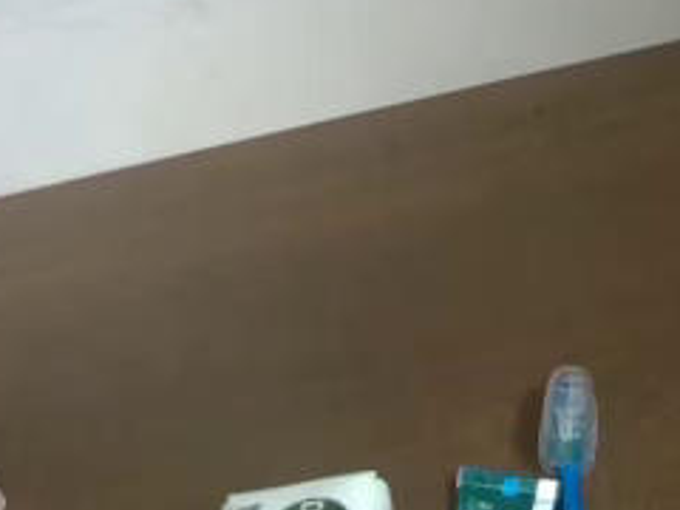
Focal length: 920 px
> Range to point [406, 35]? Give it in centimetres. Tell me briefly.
Estimated at 59.9 cm.
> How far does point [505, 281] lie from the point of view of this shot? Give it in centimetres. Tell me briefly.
Depth: 42.2 cm.
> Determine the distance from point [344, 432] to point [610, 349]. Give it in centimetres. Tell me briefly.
Around 11.1 cm, point to point.
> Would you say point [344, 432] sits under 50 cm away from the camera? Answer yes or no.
Yes.
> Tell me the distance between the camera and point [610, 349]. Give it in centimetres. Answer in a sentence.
I'd estimate 36.5 cm.
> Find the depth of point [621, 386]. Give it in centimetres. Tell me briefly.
Around 34.7 cm.
